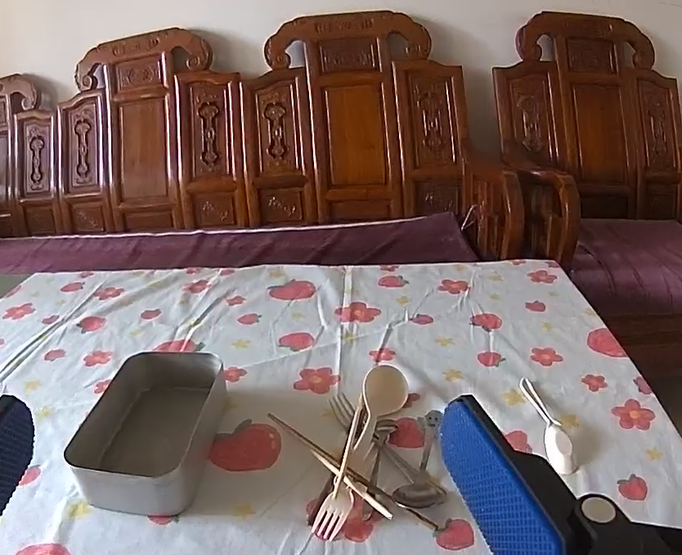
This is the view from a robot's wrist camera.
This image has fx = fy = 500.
Query: Checking: how far is the empty grey metal tin located at column 150, row 448 from my camera right now?
Result: 1.6ft
Query: Estimate how far point column 544, row 137 lies from the separate white spoon located at column 555, row 435 in the physical scene.
Result: 4.0ft
Query: Can you estimate how far the empty grey metal tin located at column 150, row 448 is from point column 151, row 176?
Result: 4.2ft
Query: Estimate the camera's range to point column 96, row 128.
Result: 5.1ft
Query: Find the distance between point column 261, row 200 and the camera.
Result: 5.1ft
Query: Between the separate white spoon located at column 555, row 435 and point column 151, row 176, what's closest to the camera?
Result: the separate white spoon located at column 555, row 435
Query: distance point column 261, row 200 and point column 96, row 214
Result: 2.0ft
